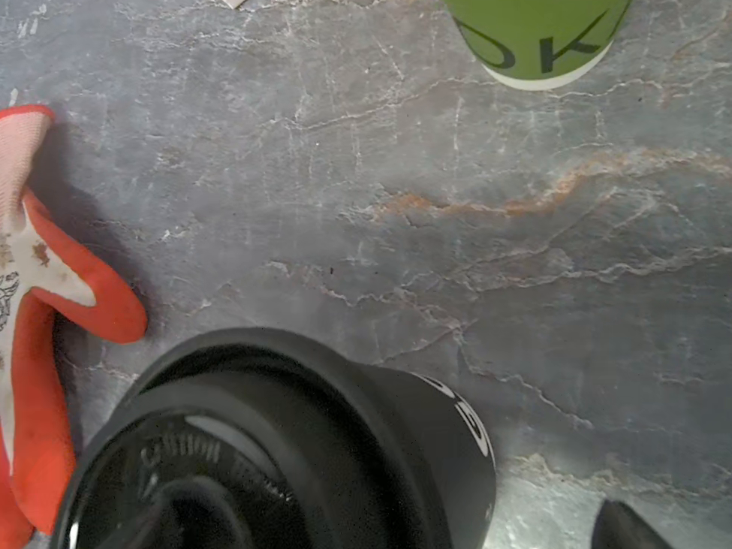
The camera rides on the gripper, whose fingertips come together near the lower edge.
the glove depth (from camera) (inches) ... 10.1
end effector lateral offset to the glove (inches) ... 7.3 left
